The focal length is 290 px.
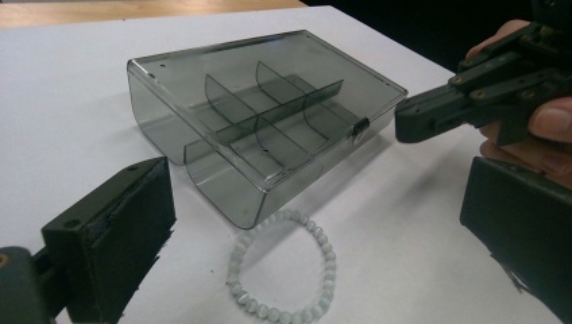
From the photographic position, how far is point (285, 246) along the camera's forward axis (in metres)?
0.172

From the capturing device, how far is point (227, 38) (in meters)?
0.351

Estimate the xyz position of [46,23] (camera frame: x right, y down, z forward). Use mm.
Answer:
(-256, -148, 311)

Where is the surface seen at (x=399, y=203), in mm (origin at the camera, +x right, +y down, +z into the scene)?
(88, 32, 225)

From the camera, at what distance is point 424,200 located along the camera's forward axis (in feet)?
0.769

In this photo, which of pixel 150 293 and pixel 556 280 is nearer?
pixel 556 280

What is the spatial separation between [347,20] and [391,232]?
1.463ft

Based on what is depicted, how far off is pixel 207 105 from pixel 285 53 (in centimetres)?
10.3

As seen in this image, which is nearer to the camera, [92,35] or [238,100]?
[238,100]

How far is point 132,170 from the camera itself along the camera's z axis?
0.277 feet

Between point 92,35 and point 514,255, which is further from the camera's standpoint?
point 92,35

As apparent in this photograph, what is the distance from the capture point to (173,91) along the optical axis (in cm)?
21.5

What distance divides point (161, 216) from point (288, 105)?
0.535 ft

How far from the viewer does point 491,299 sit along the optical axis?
7.22 inches

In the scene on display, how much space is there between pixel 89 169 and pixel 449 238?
0.245 m

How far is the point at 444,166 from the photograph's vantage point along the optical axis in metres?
0.277

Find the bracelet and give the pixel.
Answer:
(283,269)

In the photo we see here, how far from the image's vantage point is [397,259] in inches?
7.33
